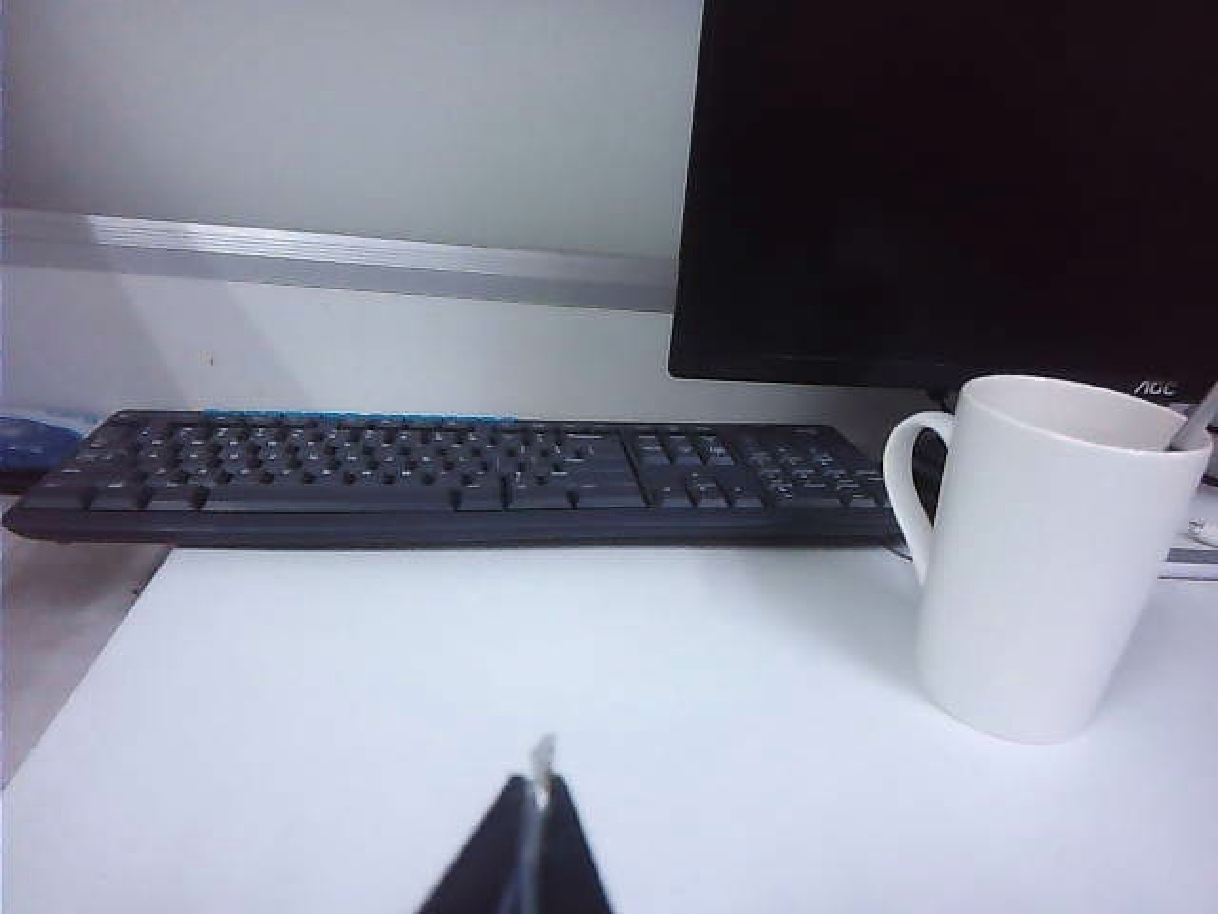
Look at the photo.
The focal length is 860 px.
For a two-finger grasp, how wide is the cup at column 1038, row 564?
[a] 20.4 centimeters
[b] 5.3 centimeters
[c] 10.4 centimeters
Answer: [c] 10.4 centimeters
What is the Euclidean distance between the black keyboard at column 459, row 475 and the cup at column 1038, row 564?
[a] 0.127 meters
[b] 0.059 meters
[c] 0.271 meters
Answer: [c] 0.271 meters
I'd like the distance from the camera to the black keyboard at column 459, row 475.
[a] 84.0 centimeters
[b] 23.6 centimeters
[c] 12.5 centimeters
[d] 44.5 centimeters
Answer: [d] 44.5 centimeters
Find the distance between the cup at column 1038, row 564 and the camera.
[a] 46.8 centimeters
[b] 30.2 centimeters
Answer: [b] 30.2 centimeters
